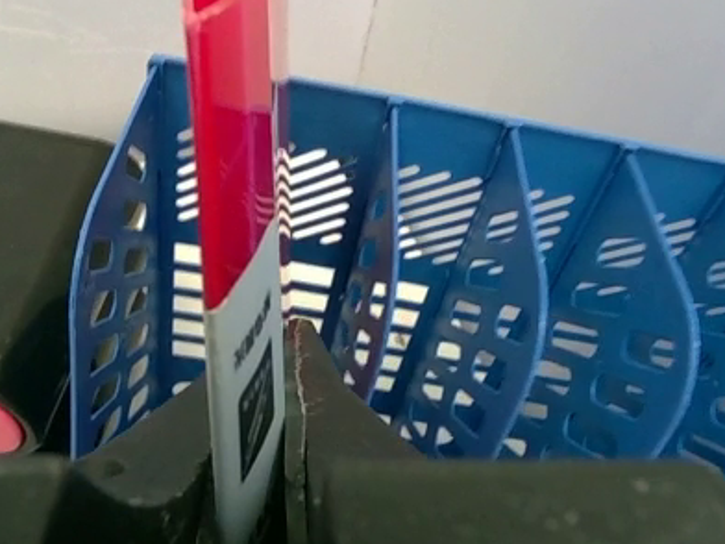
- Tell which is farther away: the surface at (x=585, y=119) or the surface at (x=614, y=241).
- the surface at (x=585, y=119)
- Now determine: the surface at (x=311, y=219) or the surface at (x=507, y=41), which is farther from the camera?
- the surface at (x=507, y=41)
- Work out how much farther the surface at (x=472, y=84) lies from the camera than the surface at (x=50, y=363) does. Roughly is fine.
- around 25 cm
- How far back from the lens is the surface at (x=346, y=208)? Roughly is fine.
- around 35 cm
